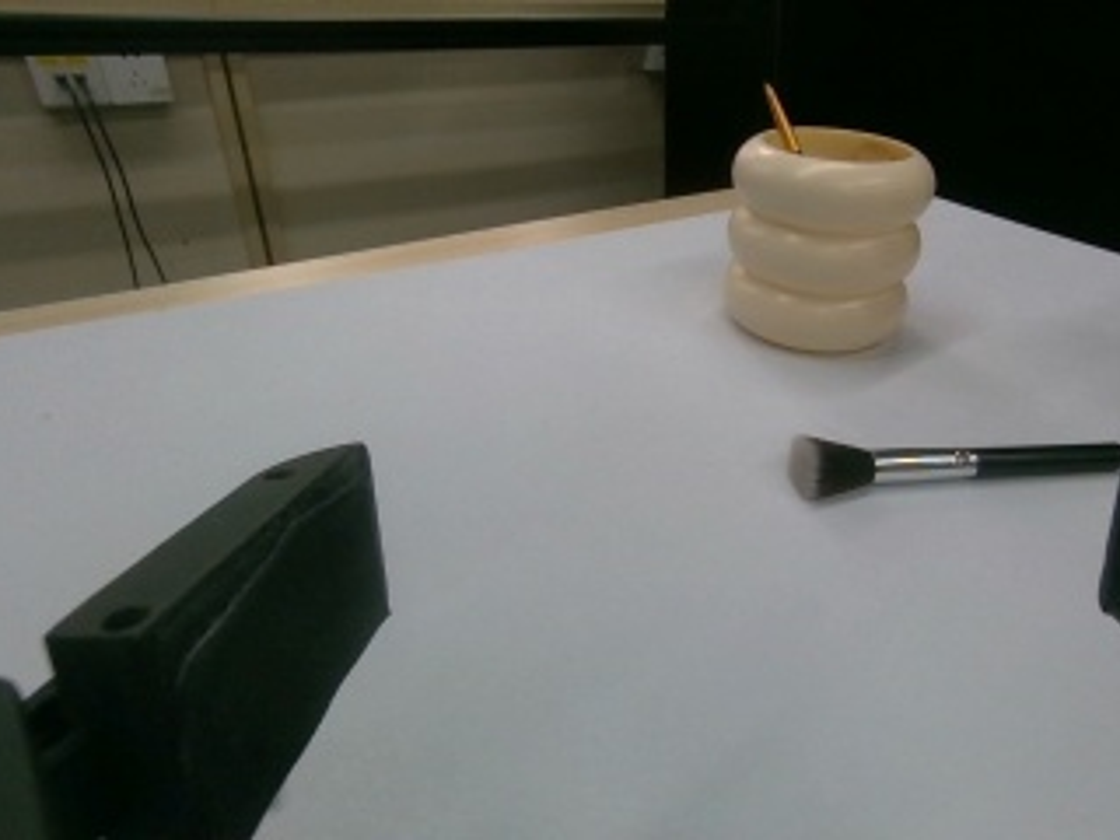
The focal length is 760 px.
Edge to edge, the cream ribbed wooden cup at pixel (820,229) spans 9.5cm.
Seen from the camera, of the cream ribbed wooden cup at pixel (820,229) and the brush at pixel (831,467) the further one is the cream ribbed wooden cup.
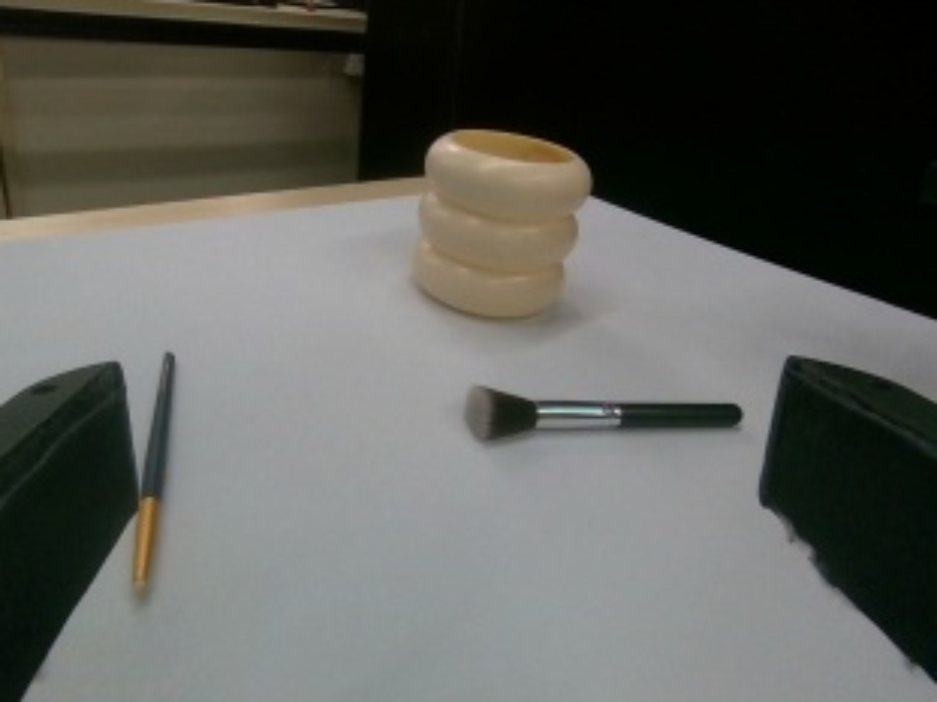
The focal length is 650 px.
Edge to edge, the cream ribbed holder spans 9.5cm.
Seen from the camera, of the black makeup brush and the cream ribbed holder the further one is the cream ribbed holder.
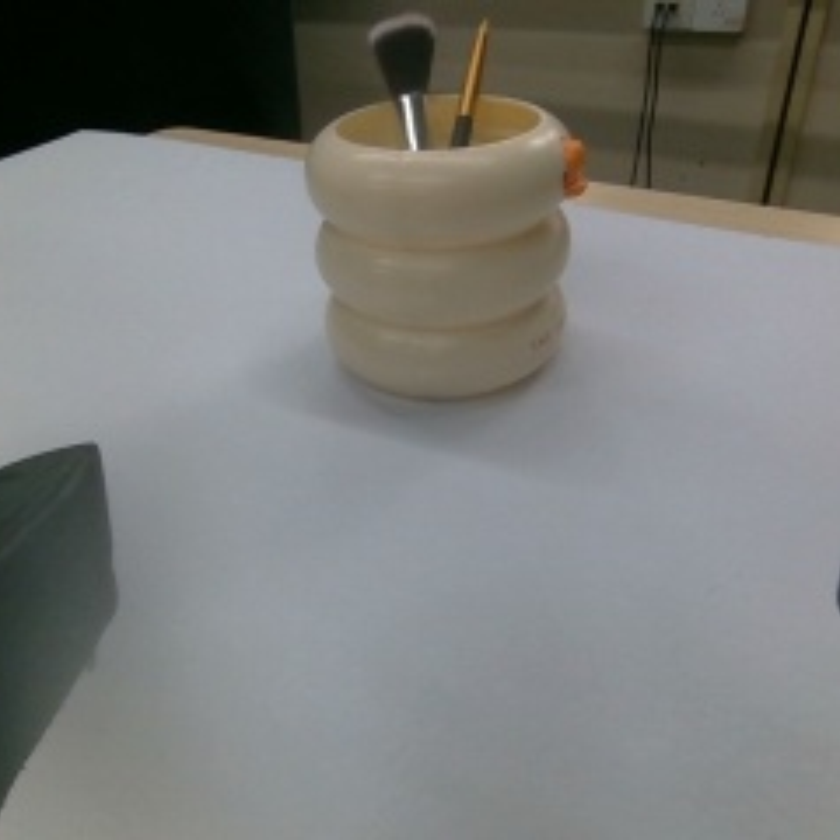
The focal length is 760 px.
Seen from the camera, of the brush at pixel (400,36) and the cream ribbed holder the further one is the brush.
